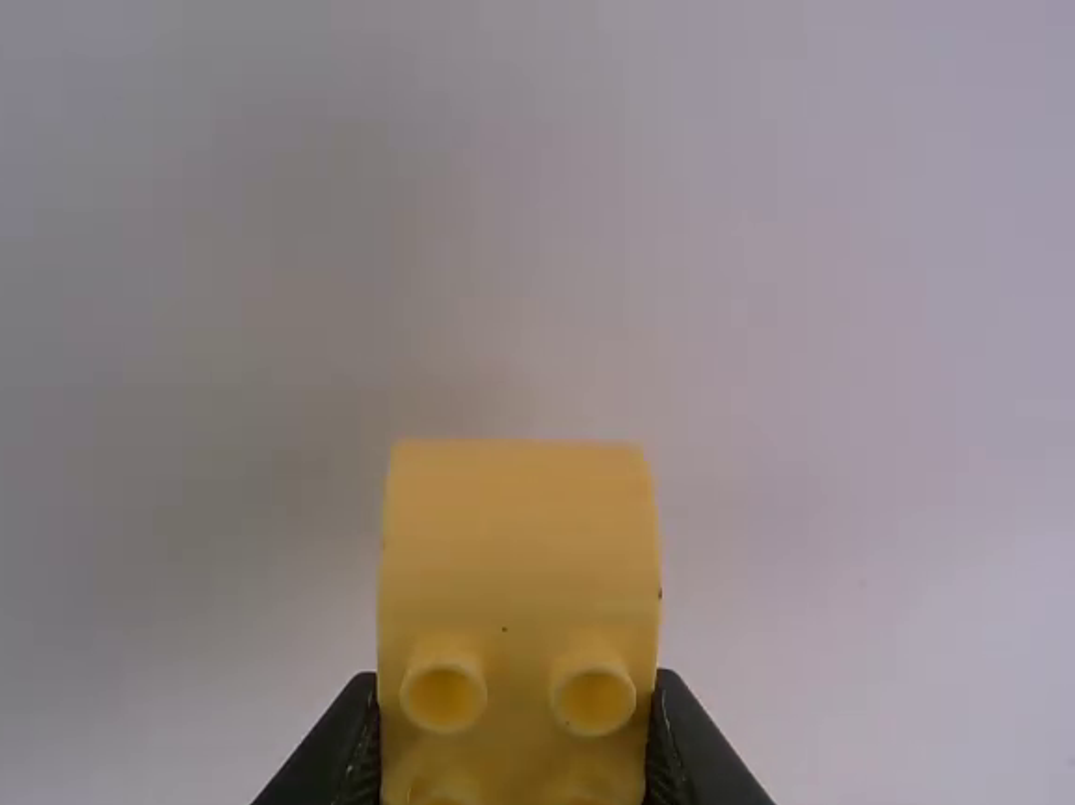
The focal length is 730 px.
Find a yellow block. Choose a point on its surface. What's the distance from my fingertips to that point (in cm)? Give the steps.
Where the fingertips would meet: at (499, 716), depth ~ 9.5 cm
Yellow block: at (519, 599), depth ~ 8.3 cm
Ahead = object depth - fingertip depth = 8.3 - 9.5 = -1.2 cm
Right of the fingertips ~ 0.2 cm
Down from the fingertips ~ -1.8 cm
Total distance = sqrt(ahead**2 + right**2 + down**2) = sqrt((-1.2)**2 + 0.2**2 + (-1.8)**2) = 2.2 cm
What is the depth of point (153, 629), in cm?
12.5
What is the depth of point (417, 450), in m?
0.097
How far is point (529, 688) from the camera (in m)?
0.084
